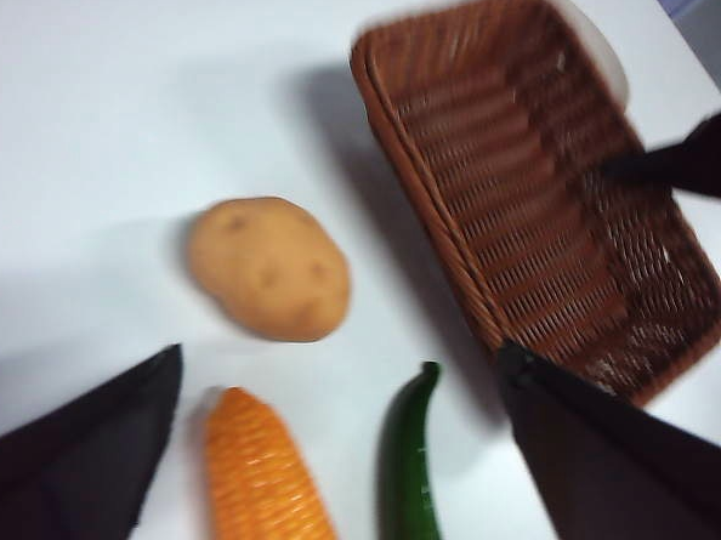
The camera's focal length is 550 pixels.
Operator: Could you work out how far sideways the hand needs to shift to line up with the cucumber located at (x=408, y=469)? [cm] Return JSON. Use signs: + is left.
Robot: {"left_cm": -3.4}
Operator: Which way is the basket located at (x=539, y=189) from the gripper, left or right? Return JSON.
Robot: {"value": "right"}
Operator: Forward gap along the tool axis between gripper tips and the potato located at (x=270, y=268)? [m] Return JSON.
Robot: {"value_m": 0.130}
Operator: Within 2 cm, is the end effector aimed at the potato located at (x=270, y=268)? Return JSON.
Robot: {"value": false}
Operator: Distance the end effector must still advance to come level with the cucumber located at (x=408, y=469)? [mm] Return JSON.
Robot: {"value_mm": 112}
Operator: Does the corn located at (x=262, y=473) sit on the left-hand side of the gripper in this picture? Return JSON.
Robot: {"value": true}
